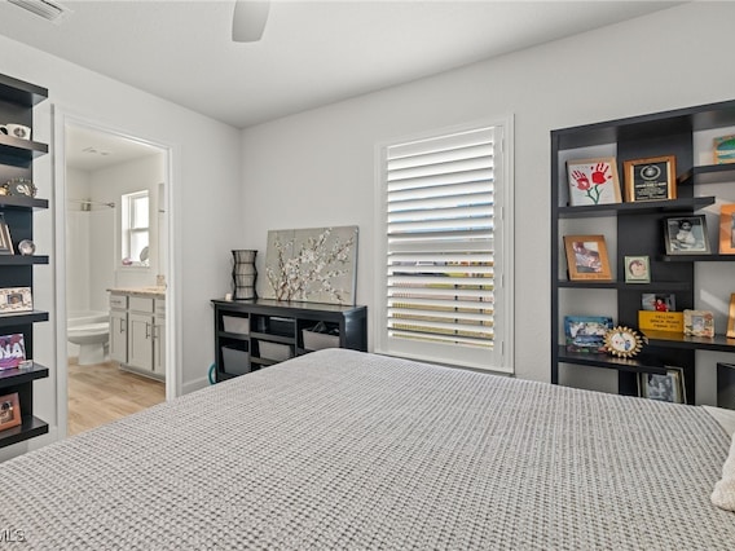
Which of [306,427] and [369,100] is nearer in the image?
[306,427]

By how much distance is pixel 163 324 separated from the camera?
3.81m

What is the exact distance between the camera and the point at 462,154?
277cm

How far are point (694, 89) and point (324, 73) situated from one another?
219cm

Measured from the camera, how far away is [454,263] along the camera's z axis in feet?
9.20

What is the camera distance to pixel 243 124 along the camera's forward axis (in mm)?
3811

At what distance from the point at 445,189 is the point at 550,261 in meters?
0.87

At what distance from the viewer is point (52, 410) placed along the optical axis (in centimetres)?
254

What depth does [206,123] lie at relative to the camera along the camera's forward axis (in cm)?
358

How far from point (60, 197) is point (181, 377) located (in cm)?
173

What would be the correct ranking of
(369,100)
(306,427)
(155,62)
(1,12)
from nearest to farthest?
1. (306,427)
2. (1,12)
3. (155,62)
4. (369,100)

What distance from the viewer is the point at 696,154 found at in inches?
84.1

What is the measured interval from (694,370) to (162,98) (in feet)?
13.5

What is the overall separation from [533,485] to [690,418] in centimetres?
77

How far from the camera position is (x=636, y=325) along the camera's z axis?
7.47 ft

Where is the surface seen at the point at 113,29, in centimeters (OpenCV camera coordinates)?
(-149, -145, 221)

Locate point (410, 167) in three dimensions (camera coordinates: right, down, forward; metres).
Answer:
(0.32, -0.82, 2.95)

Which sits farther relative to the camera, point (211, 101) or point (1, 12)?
point (211, 101)

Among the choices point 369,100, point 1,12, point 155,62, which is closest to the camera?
point 1,12

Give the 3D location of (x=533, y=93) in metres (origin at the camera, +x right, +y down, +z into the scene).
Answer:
(1.05, -1.16, 2.53)

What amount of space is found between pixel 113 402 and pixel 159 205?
2.41 m

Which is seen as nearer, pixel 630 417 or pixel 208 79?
pixel 630 417

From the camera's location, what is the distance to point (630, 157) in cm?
226
